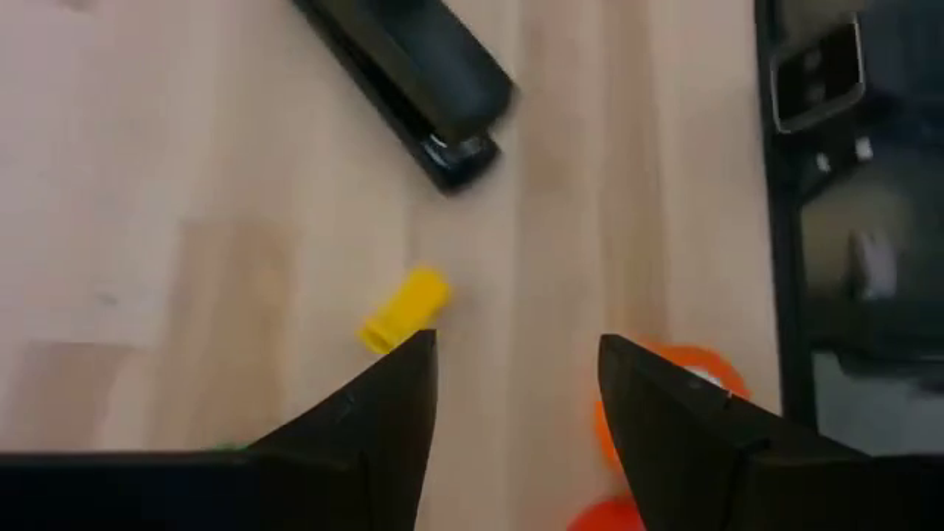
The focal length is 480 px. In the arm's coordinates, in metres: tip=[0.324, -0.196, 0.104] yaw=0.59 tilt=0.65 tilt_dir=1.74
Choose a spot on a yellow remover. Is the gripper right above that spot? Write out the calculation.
Yellow remover: at (401, 309)
Going straight down, the gripper lands at: (439, 368)
Gap right in the image ≈ -0.018 m
Gap up in the image ≈ 0.020 m
Image right, in the arm's axes = (cos(yaw), sin(yaw)) = (cos(0.59), sin(0.59)) = (0.831, 0.556)
Image up, in the arm's axes = (-sin(yaw), cos(yaw)) = (-0.556, 0.831)
Move = gap right · image right + gap up · image up = -0.018 · (0.831, 0.556) + 0.020 · (-0.556, 0.831) = (-0.026, 0.007) m
Goal = tip + move = (0.324, -0.196) + (-0.026, 0.007) = (0.298, -0.189) m
Length of the move = √((-0.026)² + 0.007²) = 0.027 m
Lined up (within 0.02 m)? 0.027 ≥ 0.02, so no
